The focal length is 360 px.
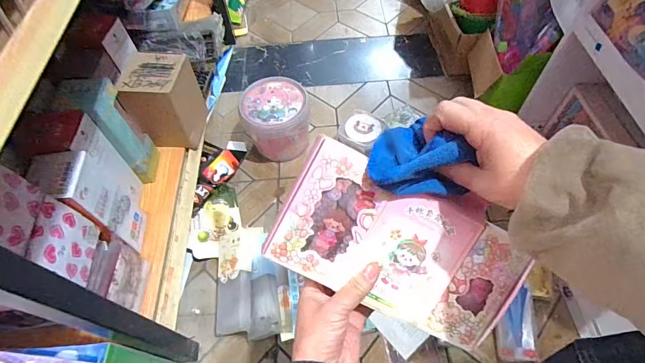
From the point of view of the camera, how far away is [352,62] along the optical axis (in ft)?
3.376

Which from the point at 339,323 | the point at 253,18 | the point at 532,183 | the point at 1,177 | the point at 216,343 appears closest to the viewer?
the point at 532,183

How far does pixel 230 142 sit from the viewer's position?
0.869 m

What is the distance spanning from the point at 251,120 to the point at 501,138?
0.566m

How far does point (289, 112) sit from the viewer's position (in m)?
0.765

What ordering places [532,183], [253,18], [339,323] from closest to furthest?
1. [532,183]
2. [339,323]
3. [253,18]

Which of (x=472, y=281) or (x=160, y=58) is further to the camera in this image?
(x=160, y=58)

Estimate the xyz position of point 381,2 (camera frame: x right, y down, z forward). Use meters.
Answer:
(0.186, -0.562, 1.143)

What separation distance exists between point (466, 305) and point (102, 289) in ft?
1.538

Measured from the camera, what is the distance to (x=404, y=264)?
1.166ft

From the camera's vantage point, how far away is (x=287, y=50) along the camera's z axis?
3.466 feet

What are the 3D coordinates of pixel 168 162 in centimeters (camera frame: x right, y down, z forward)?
(-30.3, -3.7, 71.5)

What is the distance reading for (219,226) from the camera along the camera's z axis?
75.7 centimetres

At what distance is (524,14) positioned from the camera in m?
0.767

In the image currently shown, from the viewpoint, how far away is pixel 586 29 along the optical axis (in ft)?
1.854

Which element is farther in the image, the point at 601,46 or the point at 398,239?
the point at 601,46

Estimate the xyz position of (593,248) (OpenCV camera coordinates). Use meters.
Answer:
(0.170, 0.042, 0.228)

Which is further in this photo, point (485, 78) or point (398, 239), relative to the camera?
point (485, 78)

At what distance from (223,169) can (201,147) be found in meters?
0.067

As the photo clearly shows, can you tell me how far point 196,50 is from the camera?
825 mm

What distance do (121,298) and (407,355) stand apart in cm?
44.0

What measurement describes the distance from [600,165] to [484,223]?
5.18 inches

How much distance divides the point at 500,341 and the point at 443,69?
0.674 meters
